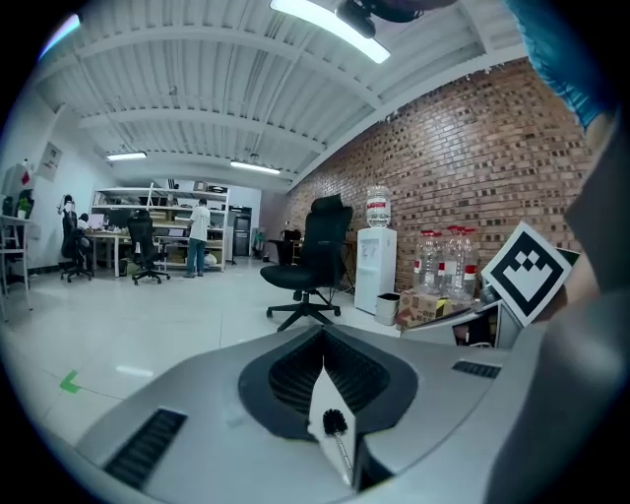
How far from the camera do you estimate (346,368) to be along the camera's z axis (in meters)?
0.07

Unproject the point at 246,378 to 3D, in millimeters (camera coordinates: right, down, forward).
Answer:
(-30, 54, 46)

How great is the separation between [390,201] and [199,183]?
390.6 cm

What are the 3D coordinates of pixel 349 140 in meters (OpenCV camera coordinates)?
(0.516, -1.824, 2.162)

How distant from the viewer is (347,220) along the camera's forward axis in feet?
4.04

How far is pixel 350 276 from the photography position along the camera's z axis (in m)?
2.05

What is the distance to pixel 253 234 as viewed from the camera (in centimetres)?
555.4

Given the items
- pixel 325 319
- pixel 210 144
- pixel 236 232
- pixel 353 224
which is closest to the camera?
pixel 325 319

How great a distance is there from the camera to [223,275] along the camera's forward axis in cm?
282.6

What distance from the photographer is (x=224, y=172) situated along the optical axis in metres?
3.39

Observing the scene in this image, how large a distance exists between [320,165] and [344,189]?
1112 mm

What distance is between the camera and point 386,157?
1606 millimetres

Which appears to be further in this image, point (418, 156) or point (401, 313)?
point (418, 156)

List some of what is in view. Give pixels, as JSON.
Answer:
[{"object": "brush", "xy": [335, 422]}]

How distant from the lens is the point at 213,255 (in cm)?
304.8

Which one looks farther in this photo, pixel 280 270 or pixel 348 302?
pixel 348 302

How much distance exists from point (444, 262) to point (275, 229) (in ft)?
18.14

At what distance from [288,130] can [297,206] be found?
1.88 metres
